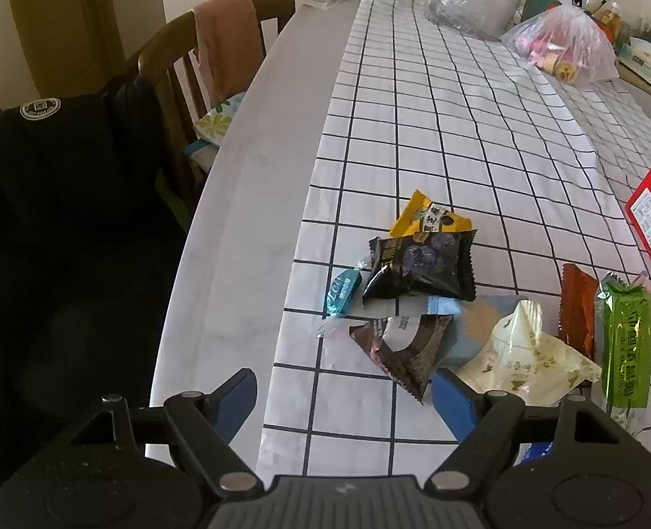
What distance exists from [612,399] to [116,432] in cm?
25.1

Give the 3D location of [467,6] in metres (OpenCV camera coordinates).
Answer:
(0.270, -0.518, 0.541)

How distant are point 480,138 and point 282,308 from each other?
11.35 inches

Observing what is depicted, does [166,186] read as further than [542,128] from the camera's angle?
Yes

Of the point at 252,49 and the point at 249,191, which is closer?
the point at 249,191

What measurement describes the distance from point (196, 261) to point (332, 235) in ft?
0.34

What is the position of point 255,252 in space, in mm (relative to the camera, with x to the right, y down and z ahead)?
(-51, -9, 258)

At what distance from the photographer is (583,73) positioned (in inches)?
19.13

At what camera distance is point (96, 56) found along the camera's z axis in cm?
176.9

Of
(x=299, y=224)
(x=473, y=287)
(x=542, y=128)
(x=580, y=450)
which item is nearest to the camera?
(x=580, y=450)

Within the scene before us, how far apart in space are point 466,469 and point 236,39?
82.2cm

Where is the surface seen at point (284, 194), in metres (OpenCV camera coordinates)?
(-0.034, -0.057, 0.292)

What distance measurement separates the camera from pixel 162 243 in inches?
21.31

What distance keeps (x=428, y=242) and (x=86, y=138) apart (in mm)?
524

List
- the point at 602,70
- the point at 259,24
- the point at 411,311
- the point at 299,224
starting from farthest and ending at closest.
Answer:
the point at 259,24 → the point at 602,70 → the point at 299,224 → the point at 411,311

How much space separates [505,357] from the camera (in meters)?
0.16

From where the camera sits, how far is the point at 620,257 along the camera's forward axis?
27.2 cm

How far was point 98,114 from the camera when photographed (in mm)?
465

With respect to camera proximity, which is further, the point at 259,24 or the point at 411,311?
the point at 259,24

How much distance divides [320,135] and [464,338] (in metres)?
0.24

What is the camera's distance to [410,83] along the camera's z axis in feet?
1.38

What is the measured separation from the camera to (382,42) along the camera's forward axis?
507 millimetres

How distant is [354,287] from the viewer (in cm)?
22.9
